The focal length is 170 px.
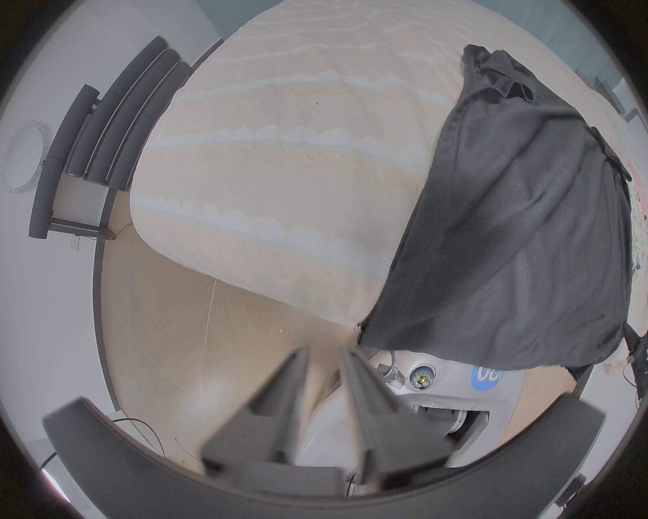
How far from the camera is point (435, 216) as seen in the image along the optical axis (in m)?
0.093

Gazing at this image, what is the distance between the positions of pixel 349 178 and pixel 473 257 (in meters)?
0.095

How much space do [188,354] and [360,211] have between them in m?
0.966

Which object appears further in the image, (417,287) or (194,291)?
(194,291)

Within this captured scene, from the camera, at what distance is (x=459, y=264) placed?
0.299 ft

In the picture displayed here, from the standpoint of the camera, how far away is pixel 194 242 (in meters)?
0.134

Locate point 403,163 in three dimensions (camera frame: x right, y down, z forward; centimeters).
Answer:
(5.4, -6.4, 10.2)

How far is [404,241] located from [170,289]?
3.242 ft

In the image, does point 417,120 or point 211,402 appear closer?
point 417,120

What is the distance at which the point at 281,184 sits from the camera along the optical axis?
0.117m

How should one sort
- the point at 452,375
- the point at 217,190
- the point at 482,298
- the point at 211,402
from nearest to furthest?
the point at 482,298
the point at 217,190
the point at 452,375
the point at 211,402

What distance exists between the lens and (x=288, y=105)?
0.121 metres

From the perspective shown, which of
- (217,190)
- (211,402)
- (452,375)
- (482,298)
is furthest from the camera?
(211,402)

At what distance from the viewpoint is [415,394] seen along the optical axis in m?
0.241

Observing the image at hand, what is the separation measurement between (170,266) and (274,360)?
0.664m

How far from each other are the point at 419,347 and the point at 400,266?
59 millimetres

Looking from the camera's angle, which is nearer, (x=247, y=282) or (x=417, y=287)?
(x=417, y=287)

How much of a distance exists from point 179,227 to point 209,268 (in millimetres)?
51

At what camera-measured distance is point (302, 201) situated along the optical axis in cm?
11.4

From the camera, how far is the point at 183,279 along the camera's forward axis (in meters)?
0.661

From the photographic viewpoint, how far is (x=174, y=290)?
668mm

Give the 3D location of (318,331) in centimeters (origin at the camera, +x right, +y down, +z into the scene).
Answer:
(-1.5, 23.0, 53.6)

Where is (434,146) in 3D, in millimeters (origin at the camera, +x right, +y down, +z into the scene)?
(78, -79, 97)
